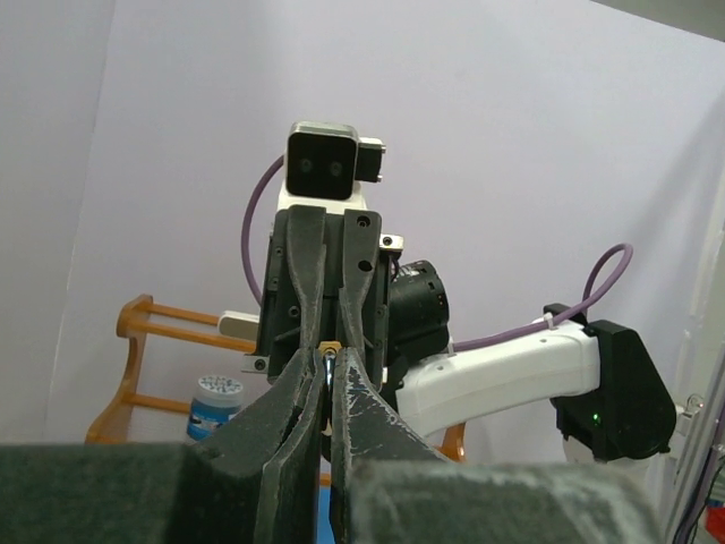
Which has more distance from the camera: the point at (x=608, y=306) or the point at (x=590, y=366)? Use a full sentence.
In terms of distance to the camera, between the point at (x=590, y=366) and the point at (x=608, y=306) the larger belongs to the point at (x=608, y=306).

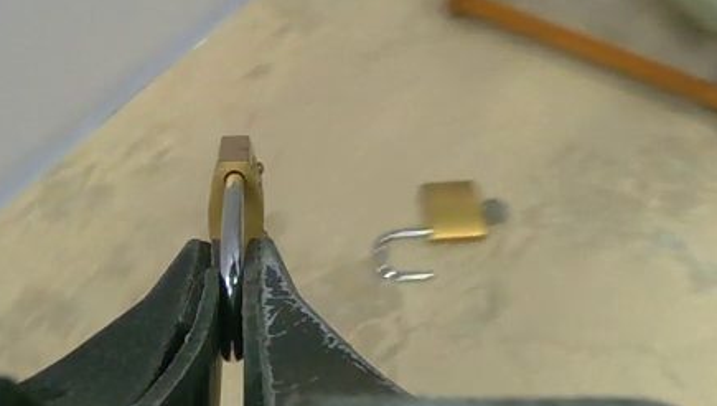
Which has more distance from the camera: the point at (x=200, y=296) or the point at (x=663, y=220)? Use a full sentence.
In terms of distance to the camera, between the point at (x=663, y=220) and the point at (x=200, y=296) the larger belongs to the point at (x=663, y=220).

